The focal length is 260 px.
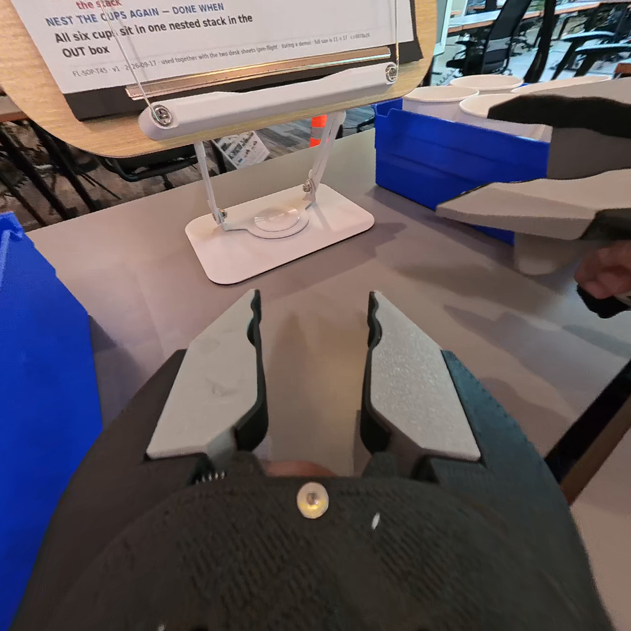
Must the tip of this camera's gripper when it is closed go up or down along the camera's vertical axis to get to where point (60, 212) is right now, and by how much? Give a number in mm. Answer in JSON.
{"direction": "up", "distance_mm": 717}

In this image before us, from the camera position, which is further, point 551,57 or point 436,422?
point 551,57

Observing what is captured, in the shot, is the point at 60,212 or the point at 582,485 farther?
the point at 60,212

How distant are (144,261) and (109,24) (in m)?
0.218

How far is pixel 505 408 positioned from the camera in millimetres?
184

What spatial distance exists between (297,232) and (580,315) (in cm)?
29.8

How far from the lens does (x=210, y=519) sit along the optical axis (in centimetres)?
4.7

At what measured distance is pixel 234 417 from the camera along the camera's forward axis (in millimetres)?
69

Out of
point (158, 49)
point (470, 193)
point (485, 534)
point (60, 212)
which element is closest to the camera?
point (485, 534)

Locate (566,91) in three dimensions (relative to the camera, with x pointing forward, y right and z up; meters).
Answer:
(0.152, 0.144, 0.128)

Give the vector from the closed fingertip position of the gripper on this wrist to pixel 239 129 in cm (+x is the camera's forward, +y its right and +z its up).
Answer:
(6.0, -6.1, 13.4)

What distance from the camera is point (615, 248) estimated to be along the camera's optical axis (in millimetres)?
146

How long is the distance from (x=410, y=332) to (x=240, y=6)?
252 mm

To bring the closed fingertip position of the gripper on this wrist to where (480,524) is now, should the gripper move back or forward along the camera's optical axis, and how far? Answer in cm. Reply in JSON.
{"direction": "back", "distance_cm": 10.6}

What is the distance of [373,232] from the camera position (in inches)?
13.28

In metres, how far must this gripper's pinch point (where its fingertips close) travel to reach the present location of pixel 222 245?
0.229

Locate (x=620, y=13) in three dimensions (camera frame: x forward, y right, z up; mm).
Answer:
(3684, 4241, 4196)

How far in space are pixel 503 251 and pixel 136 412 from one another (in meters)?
0.355

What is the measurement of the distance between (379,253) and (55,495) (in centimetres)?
31.0

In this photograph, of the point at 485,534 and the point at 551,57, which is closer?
the point at 485,534

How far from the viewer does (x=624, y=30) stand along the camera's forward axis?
3592 mm

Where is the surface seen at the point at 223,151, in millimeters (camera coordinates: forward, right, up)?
(2011, -700, 1247)

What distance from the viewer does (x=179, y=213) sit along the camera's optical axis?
1.327ft

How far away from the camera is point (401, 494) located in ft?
0.166

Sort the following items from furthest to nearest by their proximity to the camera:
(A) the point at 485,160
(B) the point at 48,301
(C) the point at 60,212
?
(C) the point at 60,212
(A) the point at 485,160
(B) the point at 48,301

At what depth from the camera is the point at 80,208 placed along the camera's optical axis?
2.158 m

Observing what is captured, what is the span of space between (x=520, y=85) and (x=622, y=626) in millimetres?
493
